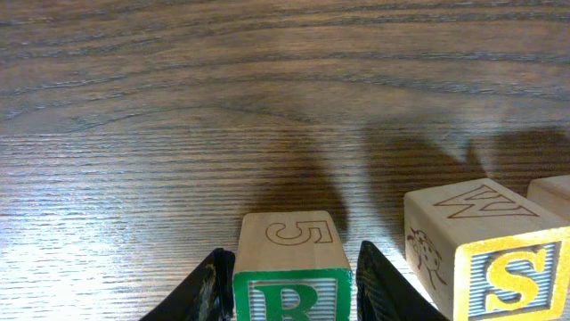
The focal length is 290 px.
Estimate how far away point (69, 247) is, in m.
0.103
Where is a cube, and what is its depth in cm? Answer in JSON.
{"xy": [549, 190], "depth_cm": 9.4}
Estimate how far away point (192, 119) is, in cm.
9.0
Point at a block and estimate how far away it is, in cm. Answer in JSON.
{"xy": [291, 270], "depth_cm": 7.3}
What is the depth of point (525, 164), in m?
0.098
